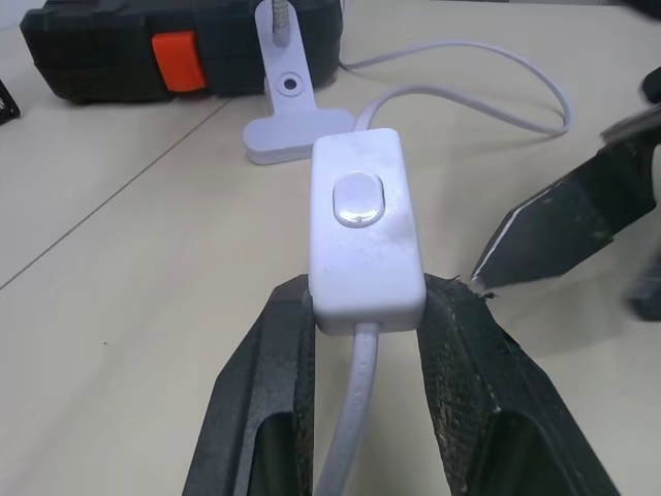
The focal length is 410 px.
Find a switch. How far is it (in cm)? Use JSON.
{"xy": [362, 223], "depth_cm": 8.8}
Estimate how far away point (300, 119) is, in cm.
27.2
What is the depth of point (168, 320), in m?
0.18
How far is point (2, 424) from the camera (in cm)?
15.0
